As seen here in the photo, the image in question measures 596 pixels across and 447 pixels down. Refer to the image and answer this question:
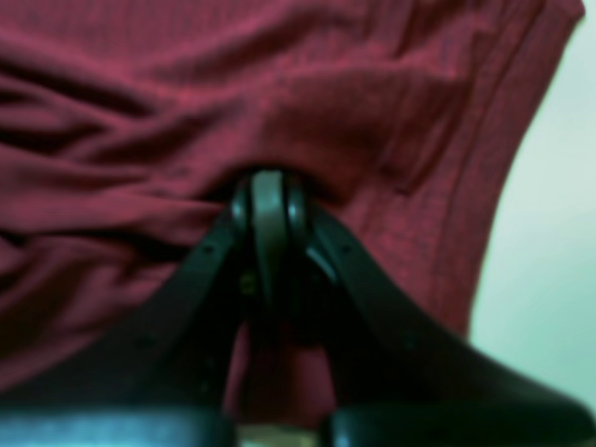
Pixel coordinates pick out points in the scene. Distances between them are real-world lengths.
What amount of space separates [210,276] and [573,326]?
0.138m

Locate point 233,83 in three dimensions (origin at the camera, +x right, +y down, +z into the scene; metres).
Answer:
(-0.025, -0.053, 0.128)

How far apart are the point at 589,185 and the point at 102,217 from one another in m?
0.184

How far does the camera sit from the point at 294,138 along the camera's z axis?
0.396 feet

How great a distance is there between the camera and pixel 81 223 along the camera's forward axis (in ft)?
0.360

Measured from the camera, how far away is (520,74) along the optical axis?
0.476 ft

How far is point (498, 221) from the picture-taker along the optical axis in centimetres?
13.4

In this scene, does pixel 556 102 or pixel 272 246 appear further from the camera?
pixel 556 102

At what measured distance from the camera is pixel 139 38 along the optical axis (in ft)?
0.411

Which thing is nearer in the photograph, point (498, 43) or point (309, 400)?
point (309, 400)

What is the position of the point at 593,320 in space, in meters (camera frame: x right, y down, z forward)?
(0.111, 0.036, 0.133)

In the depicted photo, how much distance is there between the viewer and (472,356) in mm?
56

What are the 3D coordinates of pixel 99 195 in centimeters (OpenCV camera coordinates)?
(-6.9, -1.0, 11.4)

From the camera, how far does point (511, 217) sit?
0.444 feet

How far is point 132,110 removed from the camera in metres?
0.121

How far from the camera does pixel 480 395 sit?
49 mm

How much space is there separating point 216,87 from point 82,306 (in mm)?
90

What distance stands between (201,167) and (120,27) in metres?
0.064

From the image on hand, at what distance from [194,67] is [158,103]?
0.019 m

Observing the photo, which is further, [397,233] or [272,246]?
[397,233]
